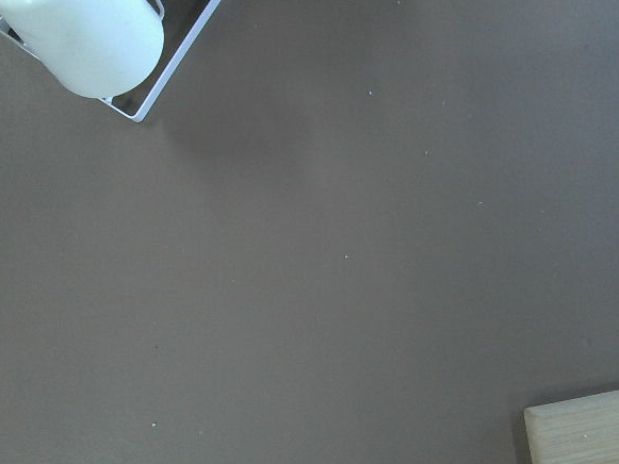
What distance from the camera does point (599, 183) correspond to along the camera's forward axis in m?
0.40

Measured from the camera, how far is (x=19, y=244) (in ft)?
1.29

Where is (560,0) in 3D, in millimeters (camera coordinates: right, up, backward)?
(204, 189, -399)

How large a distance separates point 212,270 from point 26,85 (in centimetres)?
20.8

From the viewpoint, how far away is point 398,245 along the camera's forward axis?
1.304 ft

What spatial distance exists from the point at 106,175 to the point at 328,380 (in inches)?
9.49

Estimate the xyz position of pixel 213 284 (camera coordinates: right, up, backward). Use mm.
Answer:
(-76, -42, -395)

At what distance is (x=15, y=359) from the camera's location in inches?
15.46

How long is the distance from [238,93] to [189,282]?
15.6cm

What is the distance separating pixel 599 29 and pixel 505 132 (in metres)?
0.12

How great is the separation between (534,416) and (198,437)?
0.27 metres

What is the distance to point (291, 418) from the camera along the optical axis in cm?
39.6

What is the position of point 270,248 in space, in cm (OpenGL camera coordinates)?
(-3.1, -1.3, -39.6)

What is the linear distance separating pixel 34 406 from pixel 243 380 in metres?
0.17

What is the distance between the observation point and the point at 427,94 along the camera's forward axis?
1.304ft

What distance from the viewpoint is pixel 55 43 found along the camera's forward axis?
0.26 m

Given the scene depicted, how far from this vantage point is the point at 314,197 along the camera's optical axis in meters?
0.40

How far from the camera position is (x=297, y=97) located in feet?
1.30
